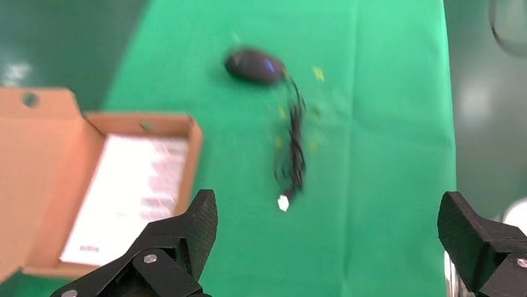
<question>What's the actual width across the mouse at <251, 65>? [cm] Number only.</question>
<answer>5.4</answer>
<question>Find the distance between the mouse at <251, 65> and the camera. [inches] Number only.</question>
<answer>22.4</answer>
